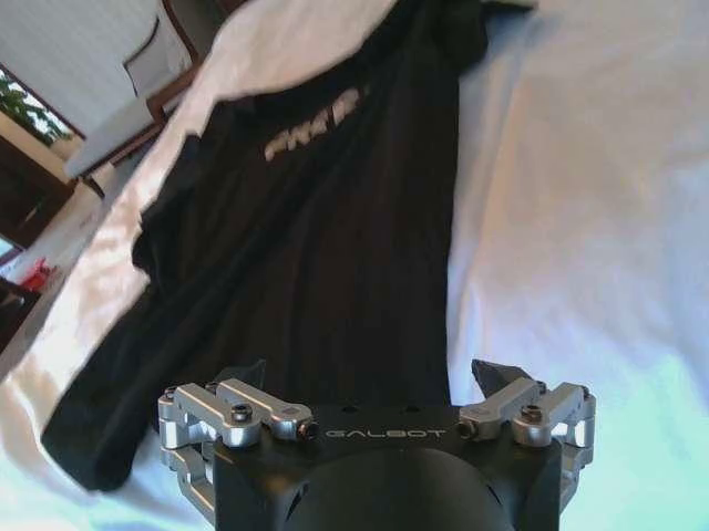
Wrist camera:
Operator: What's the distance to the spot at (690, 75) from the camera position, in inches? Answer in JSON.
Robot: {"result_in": 12.0}
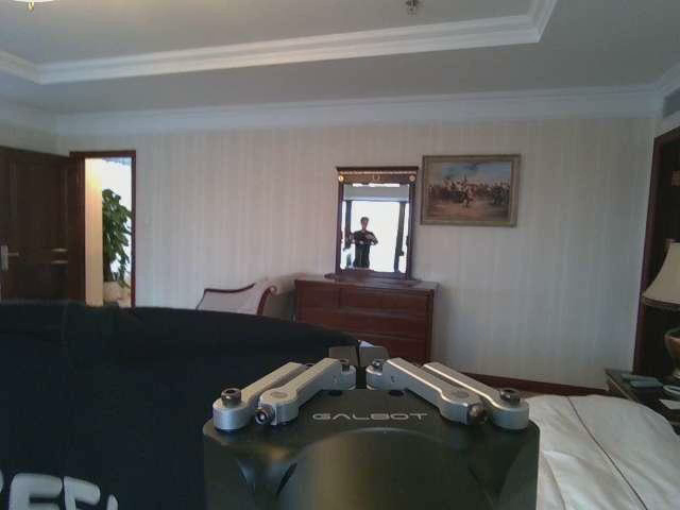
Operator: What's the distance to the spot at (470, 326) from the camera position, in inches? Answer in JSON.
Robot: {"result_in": 142.1}
